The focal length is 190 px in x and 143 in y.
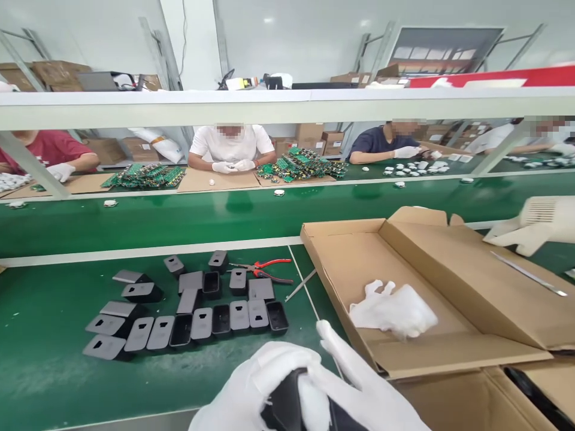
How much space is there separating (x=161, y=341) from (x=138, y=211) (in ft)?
2.84

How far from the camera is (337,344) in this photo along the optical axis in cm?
19.0

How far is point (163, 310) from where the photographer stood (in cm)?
35.5

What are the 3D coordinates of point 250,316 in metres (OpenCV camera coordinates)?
(-0.066, 0.234, 0.324)

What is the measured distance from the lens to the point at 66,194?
2.225 feet

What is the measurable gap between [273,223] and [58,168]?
4.125 ft

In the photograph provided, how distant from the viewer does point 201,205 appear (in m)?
1.08

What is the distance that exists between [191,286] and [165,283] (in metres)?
0.11

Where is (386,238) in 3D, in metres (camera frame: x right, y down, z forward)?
(0.278, 0.088, 0.598)

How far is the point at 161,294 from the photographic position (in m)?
0.38

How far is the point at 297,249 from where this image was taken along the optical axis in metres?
0.55

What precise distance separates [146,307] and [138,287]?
0.191 feet

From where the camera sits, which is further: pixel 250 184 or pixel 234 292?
pixel 250 184

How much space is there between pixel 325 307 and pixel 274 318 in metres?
0.11

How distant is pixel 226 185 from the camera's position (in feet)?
2.87

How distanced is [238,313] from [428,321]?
0.33 metres

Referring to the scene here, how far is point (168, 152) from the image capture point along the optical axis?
265.2cm

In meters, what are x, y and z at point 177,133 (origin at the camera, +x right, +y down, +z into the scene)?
(-1.607, -1.598, 2.584)

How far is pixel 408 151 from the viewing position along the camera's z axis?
1232 millimetres
